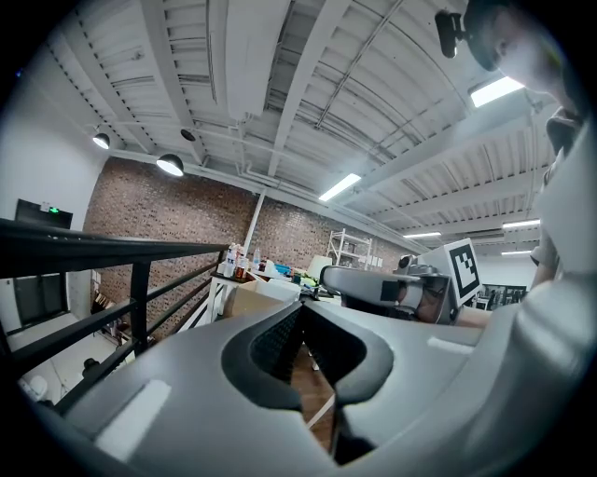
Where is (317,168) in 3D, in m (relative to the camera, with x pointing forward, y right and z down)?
(2.505, 0.347, -1.254)

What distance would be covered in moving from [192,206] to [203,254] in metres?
1.25

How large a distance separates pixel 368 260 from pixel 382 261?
0.75 meters

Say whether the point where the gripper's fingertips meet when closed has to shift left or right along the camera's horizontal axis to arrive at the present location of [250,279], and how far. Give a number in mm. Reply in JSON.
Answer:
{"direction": "left", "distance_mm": 462}

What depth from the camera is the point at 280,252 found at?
3592mm

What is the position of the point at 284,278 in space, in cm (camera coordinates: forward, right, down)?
(130.9, -13.5, 41.7)

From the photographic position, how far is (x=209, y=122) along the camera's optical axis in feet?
6.56

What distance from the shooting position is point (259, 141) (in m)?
2.40

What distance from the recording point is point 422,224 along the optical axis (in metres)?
3.55

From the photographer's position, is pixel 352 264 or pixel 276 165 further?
pixel 352 264

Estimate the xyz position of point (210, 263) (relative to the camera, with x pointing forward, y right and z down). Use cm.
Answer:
(297.8, -209.0, 67.8)

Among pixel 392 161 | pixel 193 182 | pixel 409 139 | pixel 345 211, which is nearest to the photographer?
pixel 409 139

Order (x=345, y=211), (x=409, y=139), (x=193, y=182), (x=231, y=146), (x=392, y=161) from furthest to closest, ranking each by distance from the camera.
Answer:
(x=345, y=211), (x=193, y=182), (x=231, y=146), (x=392, y=161), (x=409, y=139)

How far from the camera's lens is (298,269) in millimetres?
3693

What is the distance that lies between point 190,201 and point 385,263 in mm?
6479

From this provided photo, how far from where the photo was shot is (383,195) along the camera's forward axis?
10.563 feet

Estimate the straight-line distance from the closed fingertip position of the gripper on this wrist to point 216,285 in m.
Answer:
1.29

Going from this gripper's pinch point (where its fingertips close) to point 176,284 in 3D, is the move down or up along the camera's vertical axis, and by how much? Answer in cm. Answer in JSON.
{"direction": "down", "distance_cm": 23.1}

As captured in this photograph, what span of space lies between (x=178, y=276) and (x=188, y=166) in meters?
2.78

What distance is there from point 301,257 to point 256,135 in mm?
3025

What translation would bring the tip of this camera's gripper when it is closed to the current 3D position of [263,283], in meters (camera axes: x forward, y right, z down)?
(0.649, -0.209, 0.225)

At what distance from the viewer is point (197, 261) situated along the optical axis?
288.4 cm

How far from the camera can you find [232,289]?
2.58m

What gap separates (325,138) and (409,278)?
257.8 cm

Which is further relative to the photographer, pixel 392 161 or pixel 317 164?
pixel 317 164

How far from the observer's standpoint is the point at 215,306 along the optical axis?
1.67 m
